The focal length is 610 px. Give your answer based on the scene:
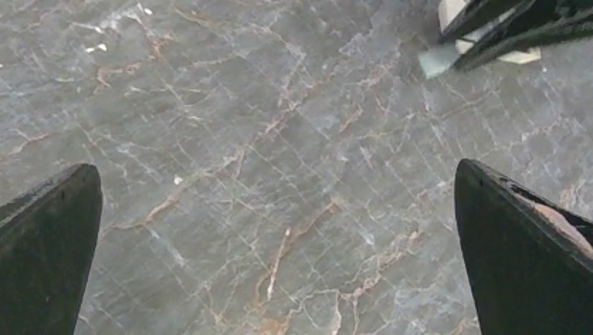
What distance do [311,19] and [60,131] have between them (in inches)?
5.78

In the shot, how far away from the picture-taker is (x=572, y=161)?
364mm

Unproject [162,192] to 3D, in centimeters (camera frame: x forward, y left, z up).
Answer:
(27.6, 6.0, -1.1)

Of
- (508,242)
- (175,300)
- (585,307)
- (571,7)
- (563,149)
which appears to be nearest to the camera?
(585,307)

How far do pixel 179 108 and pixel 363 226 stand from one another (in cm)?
10.6

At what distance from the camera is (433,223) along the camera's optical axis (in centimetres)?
31.8

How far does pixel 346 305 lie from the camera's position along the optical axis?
288 millimetres

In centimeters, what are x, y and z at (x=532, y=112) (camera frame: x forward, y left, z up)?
(36.7, -14.1, 3.3)

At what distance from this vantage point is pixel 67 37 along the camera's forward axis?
0.284 m

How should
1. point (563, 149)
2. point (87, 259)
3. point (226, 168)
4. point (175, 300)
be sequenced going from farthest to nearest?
point (563, 149) > point (226, 168) > point (175, 300) > point (87, 259)

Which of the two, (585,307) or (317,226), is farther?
(317,226)

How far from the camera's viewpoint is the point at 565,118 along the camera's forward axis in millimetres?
375

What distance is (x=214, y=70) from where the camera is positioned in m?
0.305

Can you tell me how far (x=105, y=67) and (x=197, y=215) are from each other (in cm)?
8.3

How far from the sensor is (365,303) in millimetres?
292

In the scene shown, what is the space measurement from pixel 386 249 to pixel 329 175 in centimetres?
4.5

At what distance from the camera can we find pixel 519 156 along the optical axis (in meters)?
0.352

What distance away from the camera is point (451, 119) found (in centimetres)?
34.5

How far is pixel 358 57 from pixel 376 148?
0.175 ft

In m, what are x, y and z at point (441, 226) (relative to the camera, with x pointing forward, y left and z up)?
(0.320, -0.074, -0.029)

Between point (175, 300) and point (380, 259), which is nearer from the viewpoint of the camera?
point (175, 300)

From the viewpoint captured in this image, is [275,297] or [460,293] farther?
[460,293]

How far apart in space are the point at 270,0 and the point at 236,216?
0.405ft
